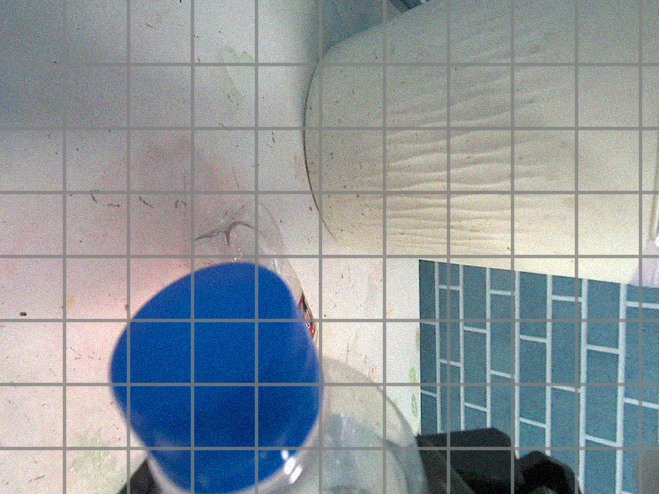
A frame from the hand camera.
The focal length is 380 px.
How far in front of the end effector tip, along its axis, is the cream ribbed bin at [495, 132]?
19 cm
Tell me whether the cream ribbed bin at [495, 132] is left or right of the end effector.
right
